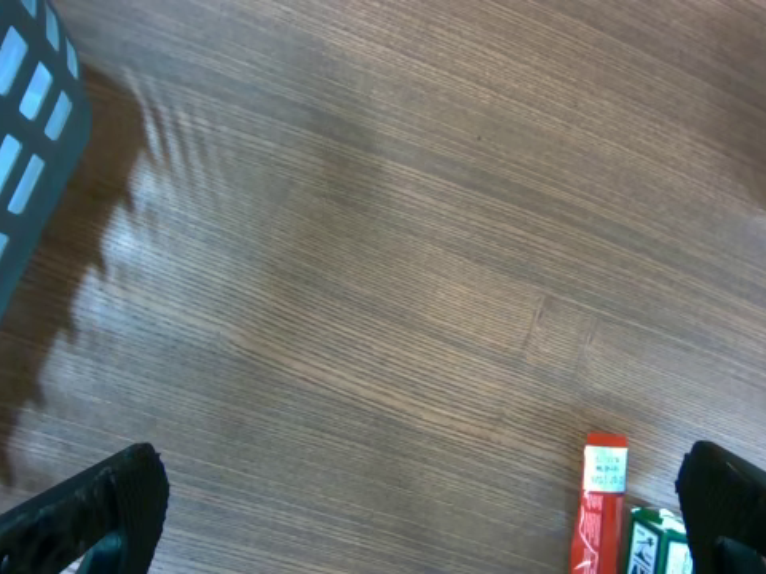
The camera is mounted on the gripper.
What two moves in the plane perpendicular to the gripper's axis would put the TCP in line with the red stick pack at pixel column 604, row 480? Shift 10.5 centimetres to the right and 16.3 centimetres down.
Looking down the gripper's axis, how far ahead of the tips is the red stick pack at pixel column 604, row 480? Roughly 15.2 centimetres.
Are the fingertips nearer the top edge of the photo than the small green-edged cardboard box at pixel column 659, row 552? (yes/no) Yes.
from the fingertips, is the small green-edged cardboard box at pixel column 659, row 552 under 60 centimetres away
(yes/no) yes
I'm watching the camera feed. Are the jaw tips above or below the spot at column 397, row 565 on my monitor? In the frame, the jaw tips are above the spot at column 397, row 565.
